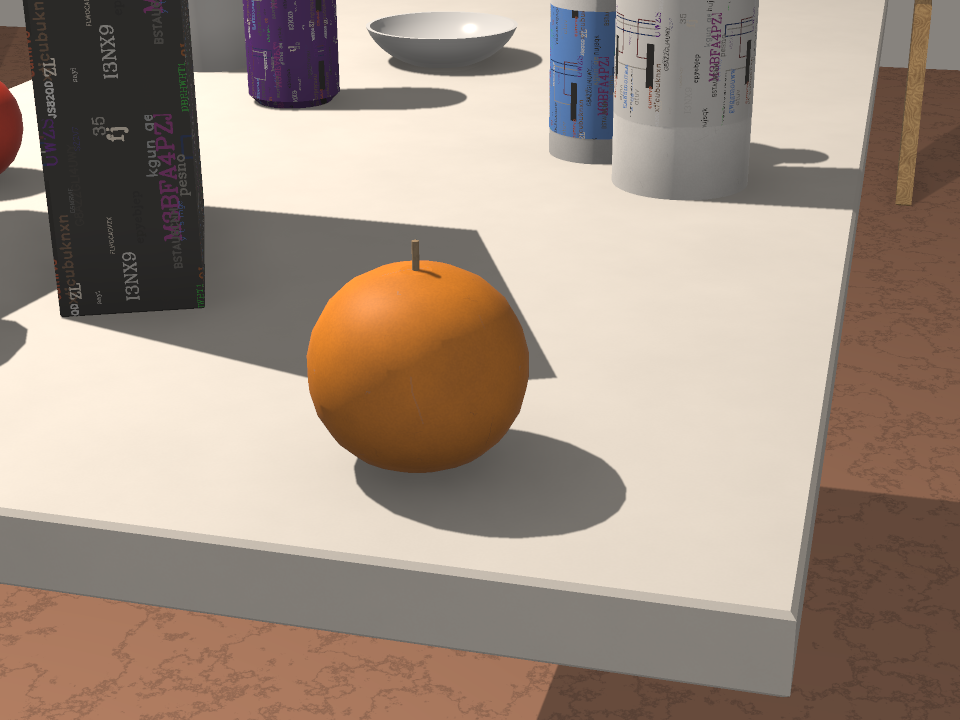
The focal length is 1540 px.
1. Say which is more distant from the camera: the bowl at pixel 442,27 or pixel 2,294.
the bowl at pixel 442,27
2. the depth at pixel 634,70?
32.2 in
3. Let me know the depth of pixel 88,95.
25.2 in
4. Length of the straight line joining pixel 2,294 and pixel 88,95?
4.5 in
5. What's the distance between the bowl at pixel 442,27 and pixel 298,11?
9.0 in
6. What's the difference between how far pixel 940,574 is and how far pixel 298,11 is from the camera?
42.2 in
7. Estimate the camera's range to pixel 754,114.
39.7 in
